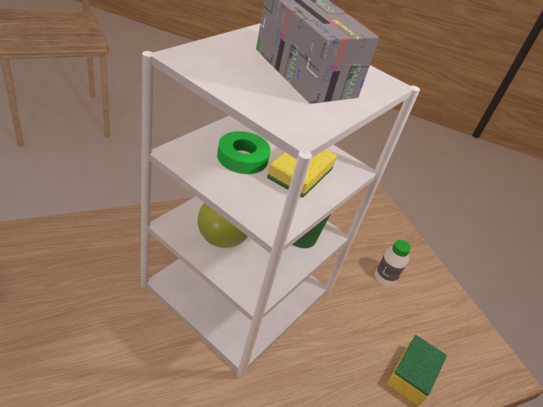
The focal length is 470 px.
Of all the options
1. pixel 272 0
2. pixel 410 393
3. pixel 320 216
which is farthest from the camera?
pixel 410 393

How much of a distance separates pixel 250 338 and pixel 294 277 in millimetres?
106

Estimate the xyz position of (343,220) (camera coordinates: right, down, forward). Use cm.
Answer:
(15.4, 3.5, 100.9)

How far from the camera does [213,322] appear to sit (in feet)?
2.472

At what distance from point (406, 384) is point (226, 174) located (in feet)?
1.376

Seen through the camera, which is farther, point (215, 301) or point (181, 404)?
point (215, 301)

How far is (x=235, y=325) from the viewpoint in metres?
0.756

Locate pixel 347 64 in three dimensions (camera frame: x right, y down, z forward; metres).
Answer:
(0.079, -0.145, 0.492)

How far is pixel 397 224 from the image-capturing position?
103.0 cm

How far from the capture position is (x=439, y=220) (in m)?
2.336

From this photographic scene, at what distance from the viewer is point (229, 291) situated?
63.8 cm

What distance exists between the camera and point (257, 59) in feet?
1.842

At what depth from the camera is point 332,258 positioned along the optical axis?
0.921 metres

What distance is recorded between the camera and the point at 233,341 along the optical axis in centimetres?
73.5

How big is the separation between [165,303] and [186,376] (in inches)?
5.12

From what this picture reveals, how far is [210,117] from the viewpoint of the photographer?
8.607 feet

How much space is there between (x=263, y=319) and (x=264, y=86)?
41.0cm

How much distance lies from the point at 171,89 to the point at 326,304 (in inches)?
87.25

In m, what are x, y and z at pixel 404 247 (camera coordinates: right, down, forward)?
(0.237, 0.079, 0.848)

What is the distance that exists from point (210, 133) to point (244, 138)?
5.7cm

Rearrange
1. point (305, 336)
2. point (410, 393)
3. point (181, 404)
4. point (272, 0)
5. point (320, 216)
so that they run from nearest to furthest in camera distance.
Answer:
point (272, 0) < point (320, 216) < point (181, 404) < point (410, 393) < point (305, 336)

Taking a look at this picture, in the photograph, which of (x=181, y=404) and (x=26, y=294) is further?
(x=26, y=294)
